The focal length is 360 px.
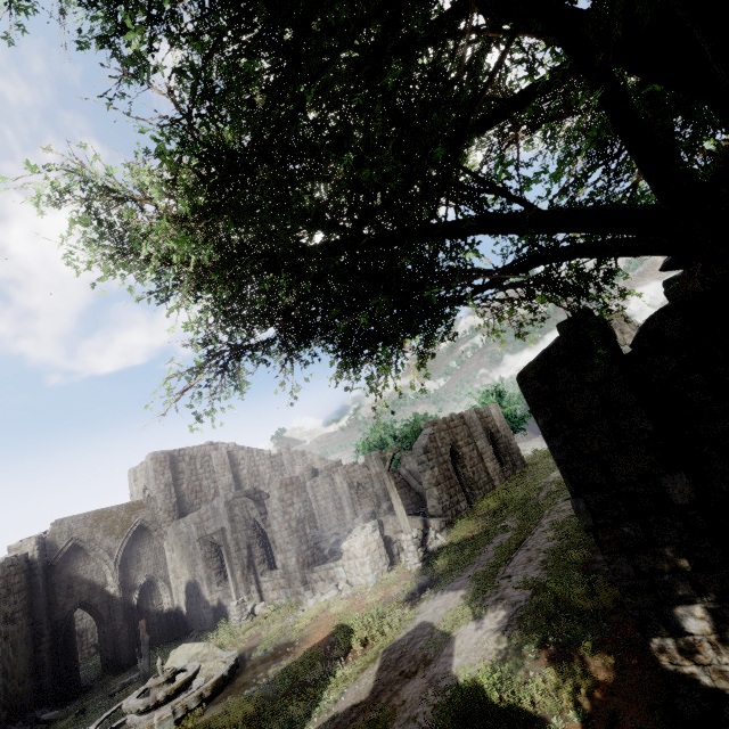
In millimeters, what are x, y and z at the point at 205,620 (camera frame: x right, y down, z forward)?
(-10265, 16520, 23547)

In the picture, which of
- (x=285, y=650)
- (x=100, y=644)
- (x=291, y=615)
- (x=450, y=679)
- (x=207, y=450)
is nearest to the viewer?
(x=450, y=679)

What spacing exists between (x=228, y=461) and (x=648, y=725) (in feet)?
110

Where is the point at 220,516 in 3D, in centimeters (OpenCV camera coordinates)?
(-881, 930, 2230)

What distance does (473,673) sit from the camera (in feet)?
19.8

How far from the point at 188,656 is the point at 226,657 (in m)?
3.76

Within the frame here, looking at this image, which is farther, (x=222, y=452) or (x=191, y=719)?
(x=222, y=452)

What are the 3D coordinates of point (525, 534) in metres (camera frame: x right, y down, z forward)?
(5.70, 6.03, 12.90)

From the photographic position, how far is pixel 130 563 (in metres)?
25.5

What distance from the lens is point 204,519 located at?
24.3 metres

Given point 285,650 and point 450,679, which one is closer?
point 450,679

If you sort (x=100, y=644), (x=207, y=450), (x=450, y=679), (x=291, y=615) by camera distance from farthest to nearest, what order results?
1. (x=207, y=450)
2. (x=100, y=644)
3. (x=291, y=615)
4. (x=450, y=679)

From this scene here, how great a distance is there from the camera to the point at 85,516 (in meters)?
24.6

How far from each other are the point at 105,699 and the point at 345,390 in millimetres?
21542

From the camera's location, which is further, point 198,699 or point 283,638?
point 283,638

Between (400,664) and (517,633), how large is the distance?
2.62 m

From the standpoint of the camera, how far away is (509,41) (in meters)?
2.05

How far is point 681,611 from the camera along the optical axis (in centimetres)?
446

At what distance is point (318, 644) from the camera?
1098cm

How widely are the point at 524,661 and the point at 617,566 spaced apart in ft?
10.7

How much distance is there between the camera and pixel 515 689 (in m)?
5.68

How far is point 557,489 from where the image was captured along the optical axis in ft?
60.1

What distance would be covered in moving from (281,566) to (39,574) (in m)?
15.3
